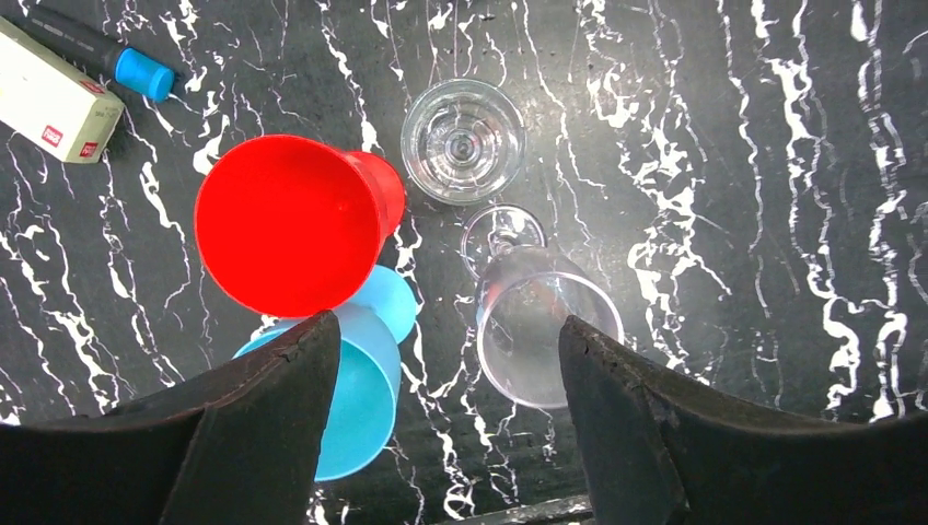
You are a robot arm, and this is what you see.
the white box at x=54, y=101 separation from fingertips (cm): 35.4
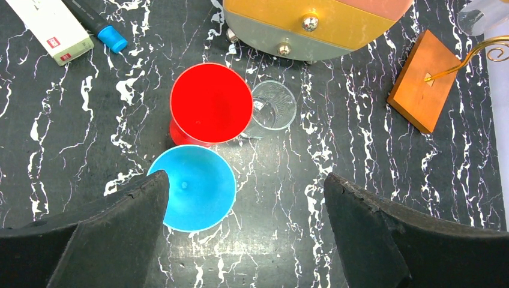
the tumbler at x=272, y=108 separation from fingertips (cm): 27.4
